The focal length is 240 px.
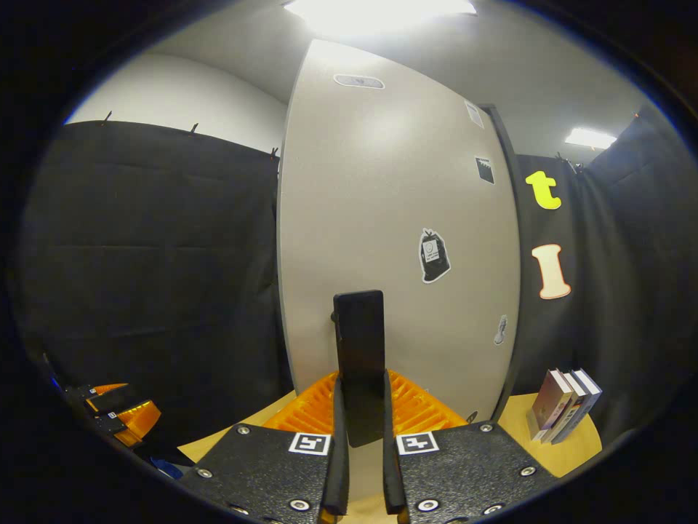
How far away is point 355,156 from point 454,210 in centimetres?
11.5

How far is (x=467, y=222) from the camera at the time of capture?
0.221 m

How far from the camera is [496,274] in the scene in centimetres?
24.3

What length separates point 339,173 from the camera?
0.549 feet

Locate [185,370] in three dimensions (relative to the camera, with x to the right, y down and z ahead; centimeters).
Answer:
(-70.2, 50.6, 69.7)

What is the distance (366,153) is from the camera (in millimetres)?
176

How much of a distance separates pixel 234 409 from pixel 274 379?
30.5cm

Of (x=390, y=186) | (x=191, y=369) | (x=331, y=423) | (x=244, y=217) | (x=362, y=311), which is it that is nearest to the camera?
(x=331, y=423)

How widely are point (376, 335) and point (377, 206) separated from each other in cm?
10.9

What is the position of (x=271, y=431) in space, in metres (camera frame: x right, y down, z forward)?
(-0.031, 0.073, 0.063)

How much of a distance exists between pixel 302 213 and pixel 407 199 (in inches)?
3.64

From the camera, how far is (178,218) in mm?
738

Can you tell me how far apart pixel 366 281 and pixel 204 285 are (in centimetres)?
91.3

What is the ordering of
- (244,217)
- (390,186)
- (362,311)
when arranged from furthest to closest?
(244,217) > (390,186) > (362,311)

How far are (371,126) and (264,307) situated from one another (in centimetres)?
109.4

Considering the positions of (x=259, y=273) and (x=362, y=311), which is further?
(x=259, y=273)

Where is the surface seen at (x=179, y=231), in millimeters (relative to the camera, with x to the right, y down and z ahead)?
(-679, -140, 747)

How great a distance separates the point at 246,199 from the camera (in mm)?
1032

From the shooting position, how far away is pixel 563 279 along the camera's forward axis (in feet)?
2.523

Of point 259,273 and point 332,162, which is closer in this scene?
point 332,162

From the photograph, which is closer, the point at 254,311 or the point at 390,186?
the point at 390,186

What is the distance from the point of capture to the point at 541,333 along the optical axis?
2.531 feet

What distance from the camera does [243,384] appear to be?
90.3cm
